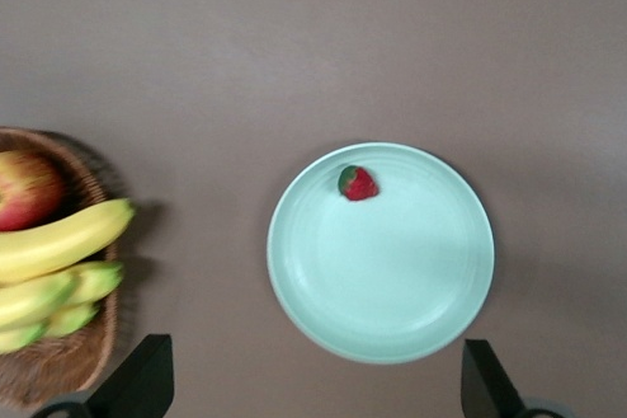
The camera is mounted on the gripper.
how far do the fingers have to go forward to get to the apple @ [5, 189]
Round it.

around 10 inches

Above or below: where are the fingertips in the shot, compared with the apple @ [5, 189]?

below

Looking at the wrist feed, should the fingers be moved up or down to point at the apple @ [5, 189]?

up

